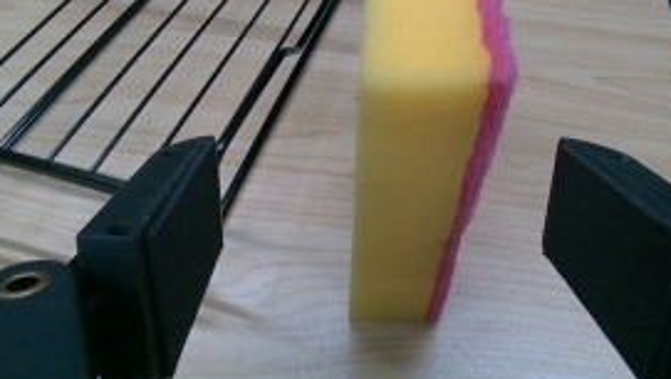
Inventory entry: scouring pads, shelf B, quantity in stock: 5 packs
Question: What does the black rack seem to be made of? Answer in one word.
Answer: Metal

Question: Guess how far the sponge at pixel (429, 107) is from the lens. I need it in centimetres.
Answer: 10.3 centimeters

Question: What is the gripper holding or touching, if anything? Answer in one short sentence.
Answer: The gripper isn't holding or touching anything.

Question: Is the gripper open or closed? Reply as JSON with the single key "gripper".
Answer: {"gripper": "open"}

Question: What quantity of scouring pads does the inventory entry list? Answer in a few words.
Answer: 5 packs

